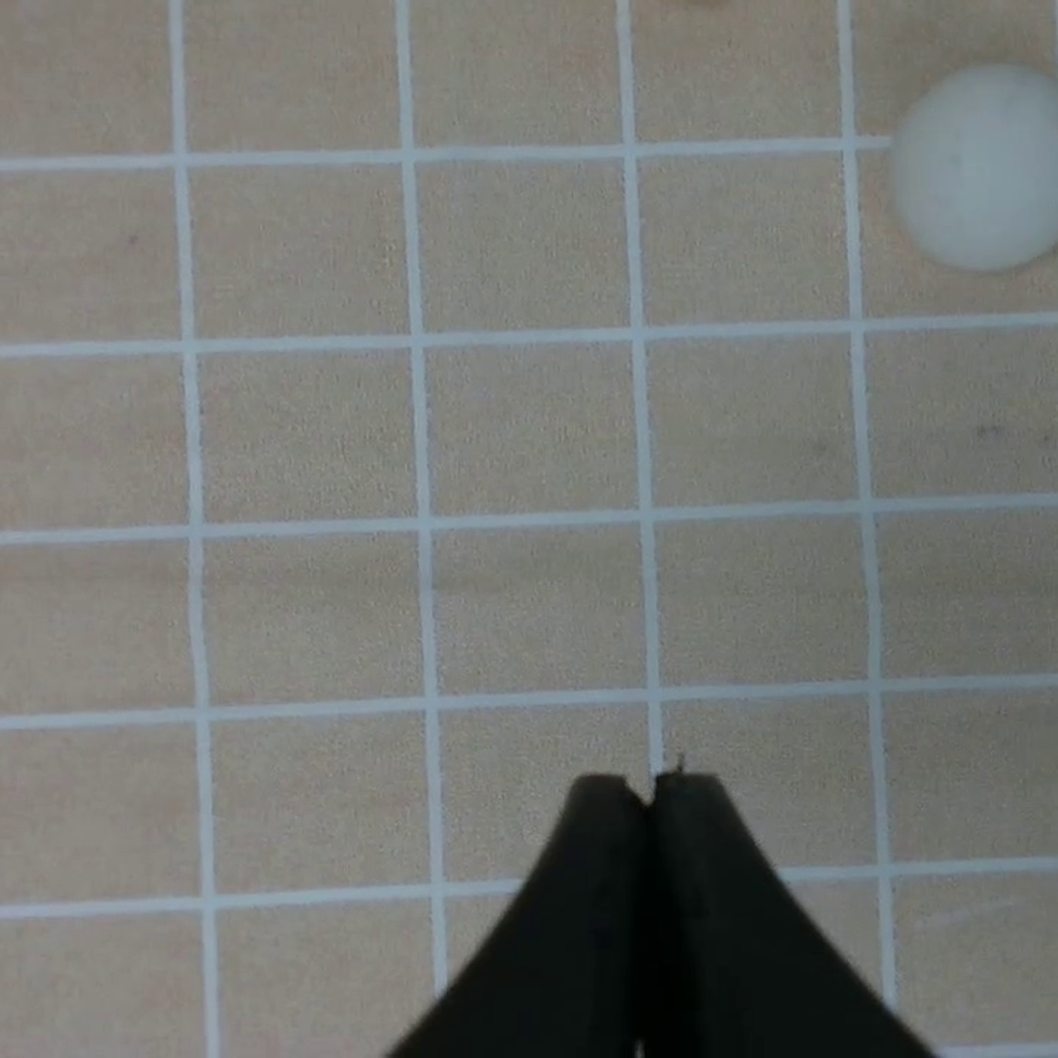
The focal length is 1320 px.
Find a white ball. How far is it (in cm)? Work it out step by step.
Position in the image: (994, 144)
Edge pixels: (992, 65), (992, 271)
Apparent size = 271 - 65 = 206 px
Physical size ≈ 3.9 cm
Distance = focal length · physical size / apparent size = 1320 · 3.9 / 206 = 25.0 cm
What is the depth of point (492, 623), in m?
0.282
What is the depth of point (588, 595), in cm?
28.3
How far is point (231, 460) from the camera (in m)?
0.281
